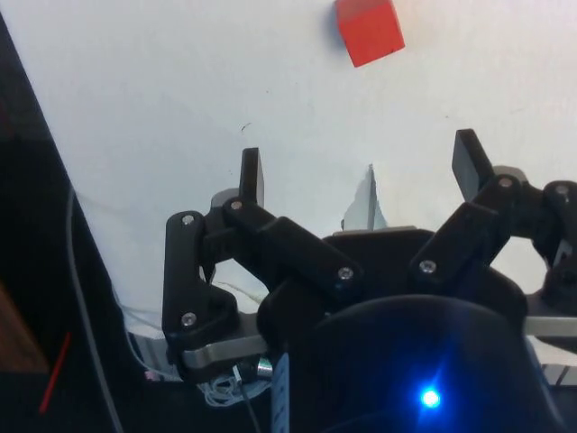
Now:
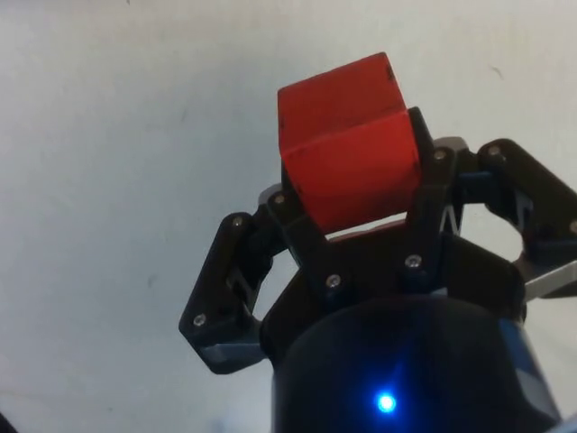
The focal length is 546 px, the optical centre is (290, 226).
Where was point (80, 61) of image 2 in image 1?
out of view
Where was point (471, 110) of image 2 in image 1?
[534, 13]
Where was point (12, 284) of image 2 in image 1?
[134, 111]
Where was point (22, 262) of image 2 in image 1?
[148, 91]
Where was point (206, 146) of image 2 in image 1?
[320, 11]
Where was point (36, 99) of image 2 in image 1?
out of view
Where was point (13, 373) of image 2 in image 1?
[111, 193]
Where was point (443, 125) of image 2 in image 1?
[510, 23]
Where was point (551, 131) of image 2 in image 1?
out of view
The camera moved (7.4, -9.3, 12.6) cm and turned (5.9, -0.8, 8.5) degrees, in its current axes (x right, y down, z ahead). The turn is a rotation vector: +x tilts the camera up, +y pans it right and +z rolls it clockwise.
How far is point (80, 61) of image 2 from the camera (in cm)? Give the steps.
Match in image 1: out of view, so can't triangulate
Estimated depth ~ 37.9 cm
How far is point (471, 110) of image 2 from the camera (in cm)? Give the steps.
Match in image 1: (534, 13)
Lens distortion: small
With the camera's turn undone = (534, 13) rotated by (-5.9, 0.8, -8.5) degrees = (505, 42)
Shift in y = 42 - 110 = -68 px
Pixels from centre = 42 - 226 = -184 px
Depth = (focal length * move down - pixels from centre * move ahead) / shift = (546 * (-9.3) - (-184) * 12.6) / (-68) = (-5077.8 - (-2318.4)) / (-68) = -2759.4 / (-68) = 40.6 cm
